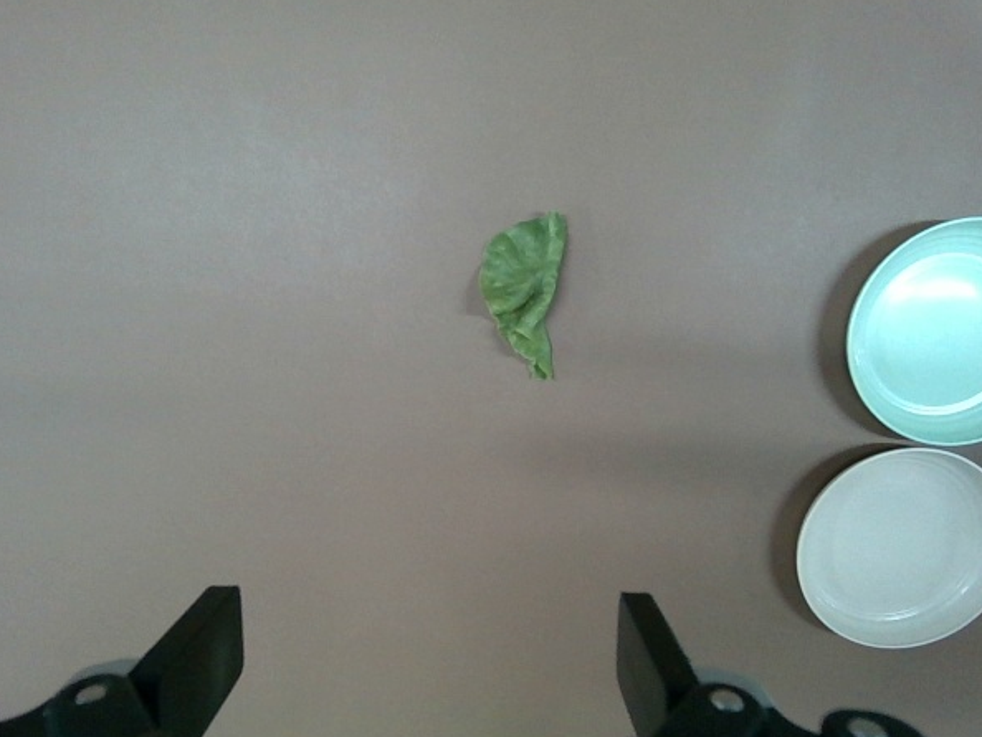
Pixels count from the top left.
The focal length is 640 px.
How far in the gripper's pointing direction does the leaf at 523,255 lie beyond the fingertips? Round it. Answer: 41 centimetres.
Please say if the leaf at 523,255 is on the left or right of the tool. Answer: Right.
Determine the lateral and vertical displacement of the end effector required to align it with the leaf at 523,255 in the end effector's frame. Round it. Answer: 5 centimetres to the right, then 14 centimetres up.
